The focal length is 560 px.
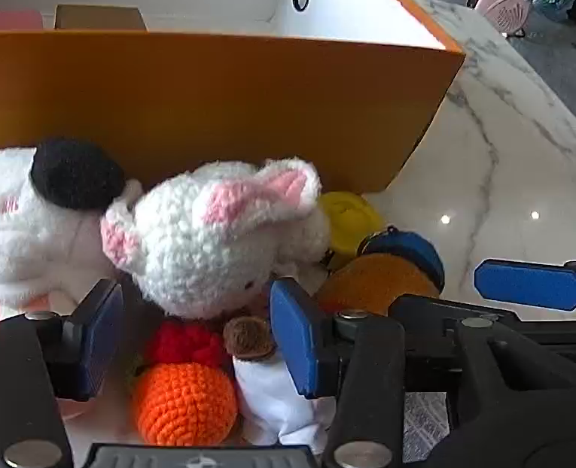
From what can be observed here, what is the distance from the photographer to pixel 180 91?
0.245 m

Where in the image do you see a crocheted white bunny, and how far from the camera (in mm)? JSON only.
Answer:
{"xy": [213, 242], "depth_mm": 182}

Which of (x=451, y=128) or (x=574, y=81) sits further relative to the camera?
(x=574, y=81)

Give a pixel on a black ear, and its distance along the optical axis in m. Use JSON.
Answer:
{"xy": [77, 174], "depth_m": 0.195}

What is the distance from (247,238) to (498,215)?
0.297 m

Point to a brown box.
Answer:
(99, 16)

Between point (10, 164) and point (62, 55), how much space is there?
0.050 m

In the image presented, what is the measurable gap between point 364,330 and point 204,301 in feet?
0.325

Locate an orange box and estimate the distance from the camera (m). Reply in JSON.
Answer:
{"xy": [175, 99], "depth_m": 0.249}

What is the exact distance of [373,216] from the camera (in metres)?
0.341

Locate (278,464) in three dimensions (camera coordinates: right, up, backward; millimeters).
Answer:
(0, -28, -65)

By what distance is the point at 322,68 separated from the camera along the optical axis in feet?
0.892

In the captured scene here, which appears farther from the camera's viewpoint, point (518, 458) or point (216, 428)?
point (216, 428)

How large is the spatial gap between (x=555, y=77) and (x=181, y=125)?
2016mm

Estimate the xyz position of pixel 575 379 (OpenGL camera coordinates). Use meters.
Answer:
(0.047, -0.024, -0.080)

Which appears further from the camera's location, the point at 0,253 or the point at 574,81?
the point at 574,81

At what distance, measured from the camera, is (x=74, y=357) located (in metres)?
0.098

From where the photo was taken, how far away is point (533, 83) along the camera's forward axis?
639mm

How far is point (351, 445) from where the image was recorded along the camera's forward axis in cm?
6.9

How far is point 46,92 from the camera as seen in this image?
215 millimetres

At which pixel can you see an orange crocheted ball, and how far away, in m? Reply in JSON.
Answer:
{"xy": [184, 399], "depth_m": 0.204}

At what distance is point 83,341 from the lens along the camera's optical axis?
102 mm
